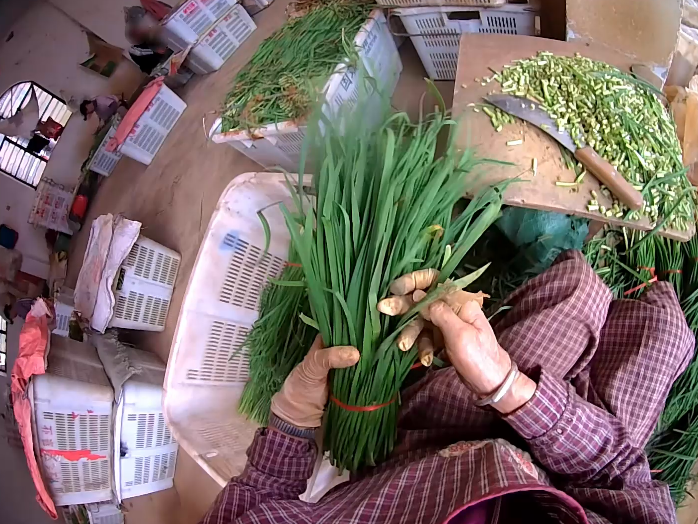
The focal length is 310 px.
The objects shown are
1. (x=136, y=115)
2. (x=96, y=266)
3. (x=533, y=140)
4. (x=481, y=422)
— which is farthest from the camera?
(x=136, y=115)

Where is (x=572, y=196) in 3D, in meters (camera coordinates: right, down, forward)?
(0.306, -0.096, 0.334)

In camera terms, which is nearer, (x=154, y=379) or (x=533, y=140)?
(x=533, y=140)

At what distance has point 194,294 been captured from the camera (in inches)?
26.90

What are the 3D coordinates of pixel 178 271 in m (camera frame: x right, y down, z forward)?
(-0.805, 0.035, 1.283)

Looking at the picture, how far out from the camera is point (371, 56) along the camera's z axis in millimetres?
805

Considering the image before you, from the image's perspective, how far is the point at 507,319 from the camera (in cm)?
37.7

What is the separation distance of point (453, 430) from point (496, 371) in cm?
16.1

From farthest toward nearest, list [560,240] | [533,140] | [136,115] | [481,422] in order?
[136,115], [560,240], [533,140], [481,422]

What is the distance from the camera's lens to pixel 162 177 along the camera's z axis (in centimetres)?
179.5

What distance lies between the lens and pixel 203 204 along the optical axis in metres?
1.360

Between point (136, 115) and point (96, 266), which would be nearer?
point (96, 266)

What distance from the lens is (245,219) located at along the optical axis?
0.779 metres

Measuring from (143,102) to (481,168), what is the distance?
251.2 centimetres

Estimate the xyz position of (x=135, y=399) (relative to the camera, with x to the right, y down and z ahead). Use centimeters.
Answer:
(-78.1, 47.4, 81.7)

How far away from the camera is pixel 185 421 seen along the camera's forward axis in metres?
0.627

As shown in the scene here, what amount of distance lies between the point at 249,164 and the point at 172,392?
1000mm

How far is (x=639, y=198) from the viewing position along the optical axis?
26.5cm

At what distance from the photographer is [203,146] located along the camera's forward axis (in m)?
1.564

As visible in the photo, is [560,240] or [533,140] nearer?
[533,140]

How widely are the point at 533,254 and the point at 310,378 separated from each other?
0.442 m

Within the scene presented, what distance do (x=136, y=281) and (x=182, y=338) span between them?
66.4cm

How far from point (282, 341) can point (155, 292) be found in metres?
0.854
